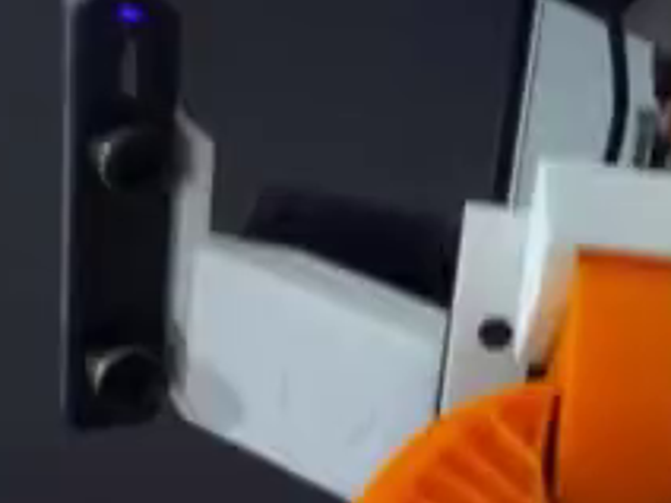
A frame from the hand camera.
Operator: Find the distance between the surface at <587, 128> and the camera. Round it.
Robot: Approximately 258 cm.
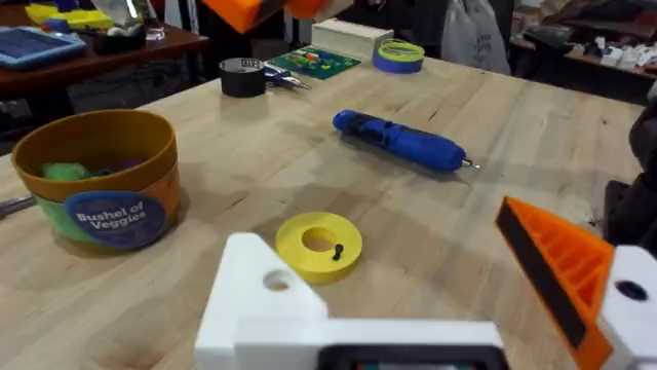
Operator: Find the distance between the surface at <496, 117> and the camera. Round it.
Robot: Approximately 68 cm.
